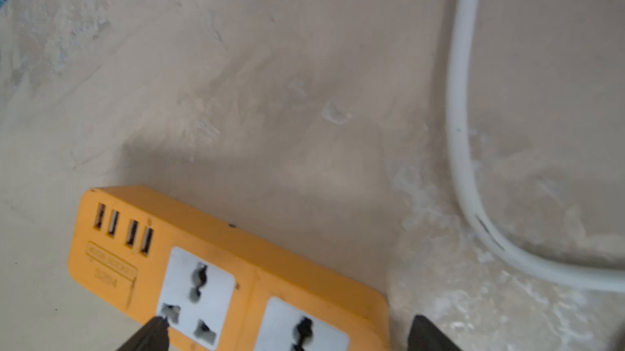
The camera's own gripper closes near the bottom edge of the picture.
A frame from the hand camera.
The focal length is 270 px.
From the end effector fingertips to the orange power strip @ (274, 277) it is 2.3 centimeters.
